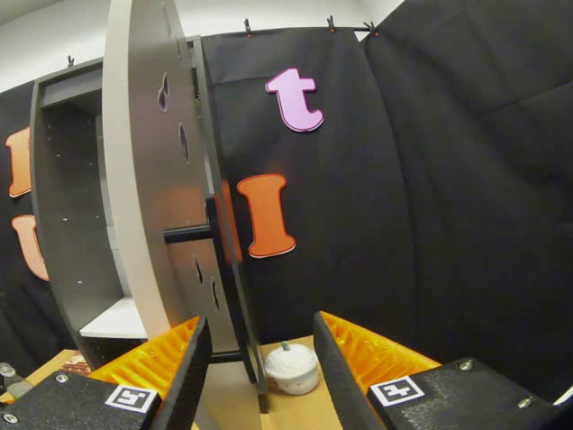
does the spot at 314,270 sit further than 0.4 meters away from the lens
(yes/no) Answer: Yes
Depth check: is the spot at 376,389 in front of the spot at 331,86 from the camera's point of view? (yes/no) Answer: Yes
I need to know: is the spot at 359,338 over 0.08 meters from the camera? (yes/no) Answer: Yes
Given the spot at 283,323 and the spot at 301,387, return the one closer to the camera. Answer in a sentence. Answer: The spot at 301,387 is the nearer one.
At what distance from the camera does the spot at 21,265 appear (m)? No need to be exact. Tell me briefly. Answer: 0.62 meters from the camera.
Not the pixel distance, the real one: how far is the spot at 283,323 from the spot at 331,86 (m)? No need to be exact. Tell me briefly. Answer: approx 0.79 meters
